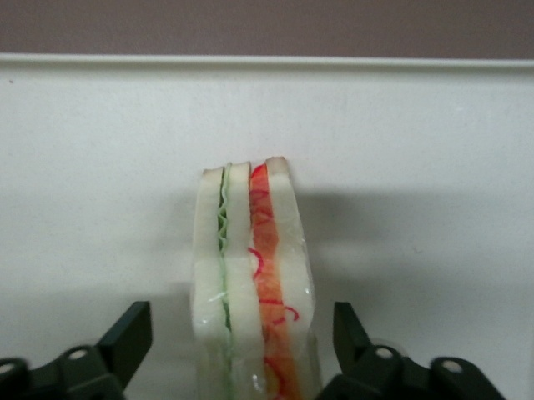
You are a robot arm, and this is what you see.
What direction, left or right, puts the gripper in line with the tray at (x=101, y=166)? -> left
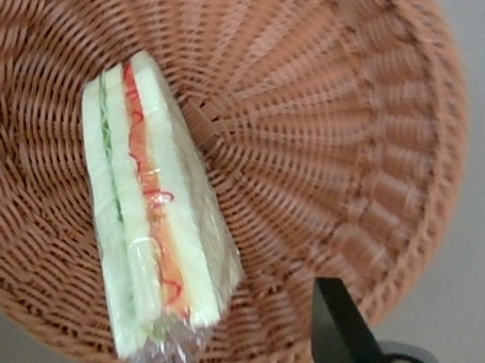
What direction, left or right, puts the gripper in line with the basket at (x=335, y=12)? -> right
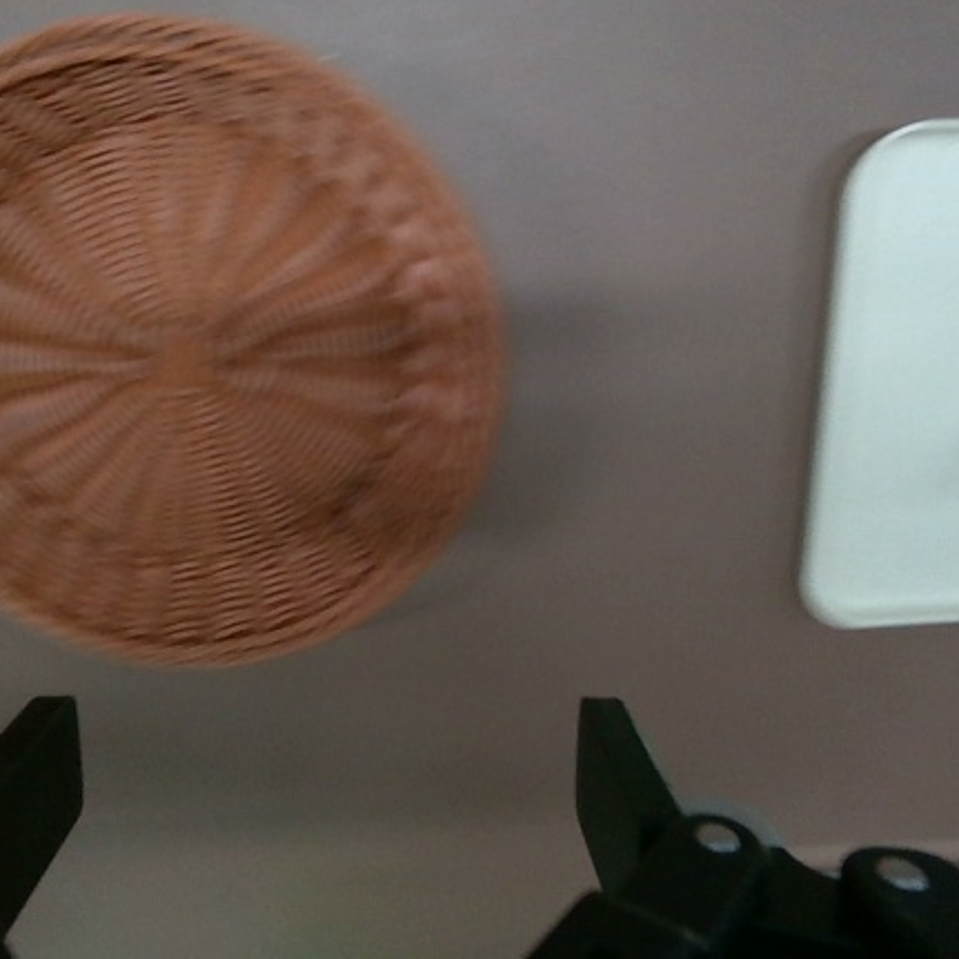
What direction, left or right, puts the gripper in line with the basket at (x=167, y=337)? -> left
